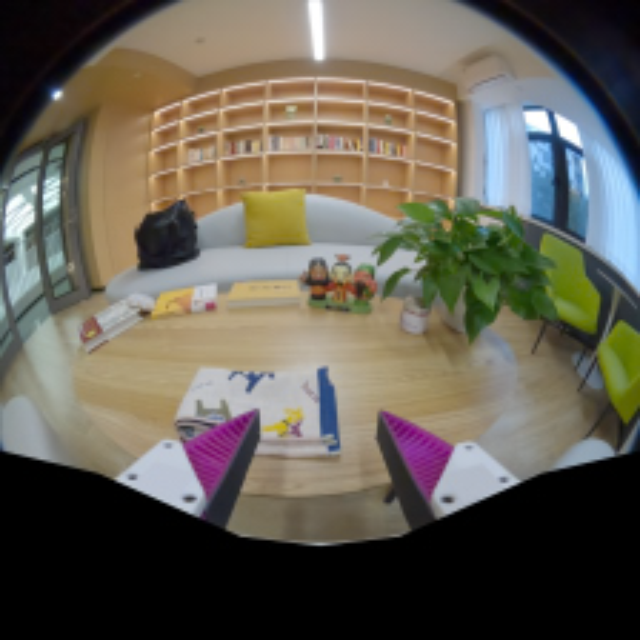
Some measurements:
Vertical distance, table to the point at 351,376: 0 mm
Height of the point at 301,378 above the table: 29 mm
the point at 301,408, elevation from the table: 19 mm
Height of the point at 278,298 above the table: 20 mm
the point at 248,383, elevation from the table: 27 mm
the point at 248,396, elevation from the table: 21 mm
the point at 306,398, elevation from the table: 22 mm
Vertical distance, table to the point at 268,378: 29 mm
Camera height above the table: 316 mm
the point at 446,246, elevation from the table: 227 mm
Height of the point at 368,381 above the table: 0 mm
